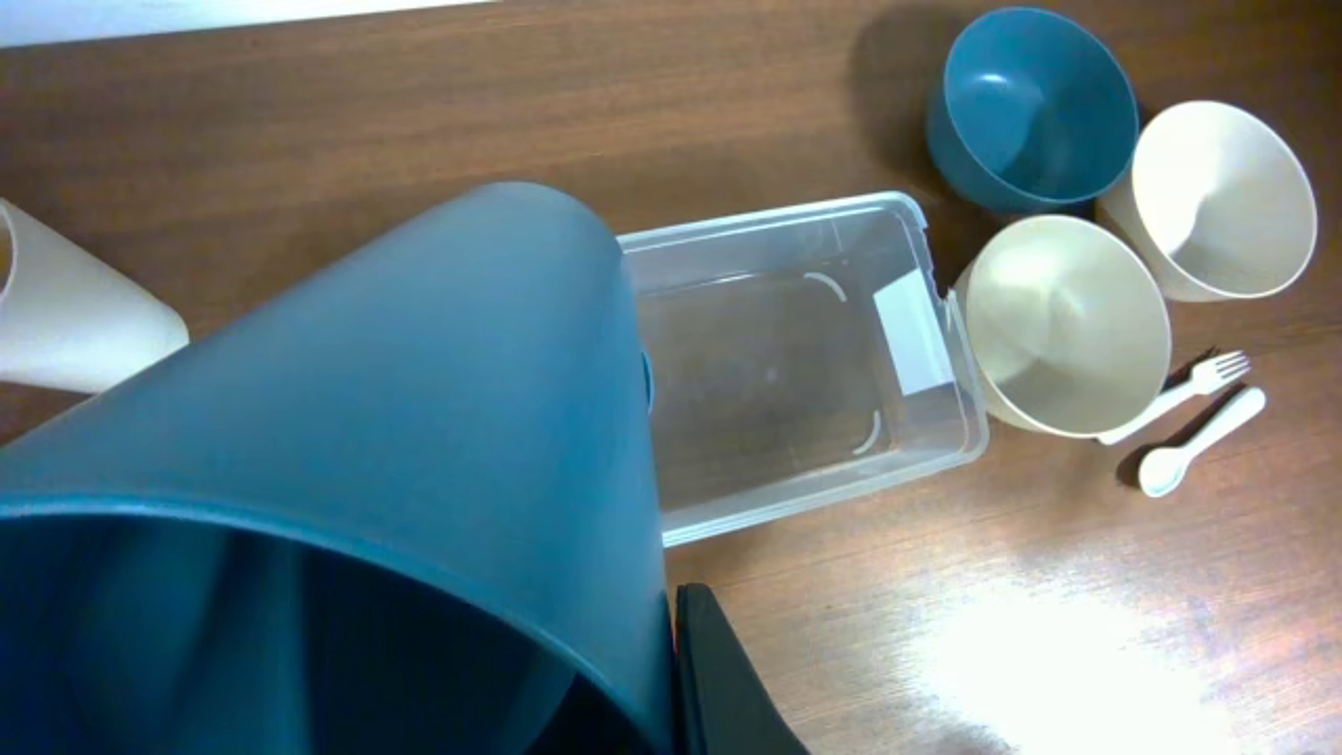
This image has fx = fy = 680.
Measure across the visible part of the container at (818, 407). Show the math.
Physical size ≈ 18.8 cm
Opposite edges: (779, 211), (828, 503)
Size in the image = √((828 − 779)² + (503 − 211)²) = 296 px
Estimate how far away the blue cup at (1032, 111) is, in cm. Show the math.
Physical size ≈ 17.1 cm
Opposite edges: (929, 111), (1137, 111)
Size in the image = 1137 − 929 = 208 px
Distance = focal length × physical size / size in the image = 680 × 17.1 / 208 = 55.9 cm
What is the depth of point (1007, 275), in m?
0.56
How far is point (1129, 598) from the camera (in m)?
0.54
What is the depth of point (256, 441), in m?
0.06
